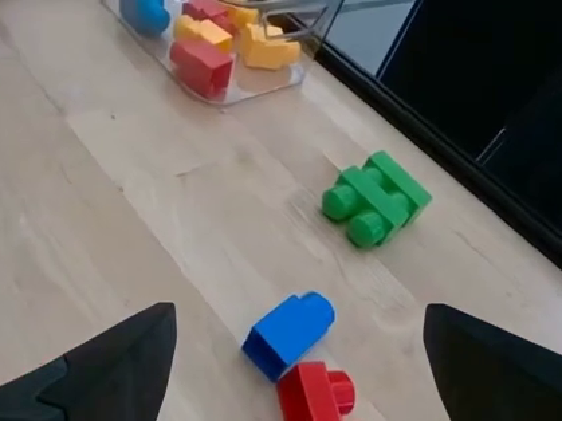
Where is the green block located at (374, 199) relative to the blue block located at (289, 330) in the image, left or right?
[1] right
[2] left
[1]

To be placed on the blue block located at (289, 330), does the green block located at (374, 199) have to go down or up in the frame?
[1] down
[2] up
[1]

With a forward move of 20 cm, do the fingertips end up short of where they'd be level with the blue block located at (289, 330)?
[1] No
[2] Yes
[1]

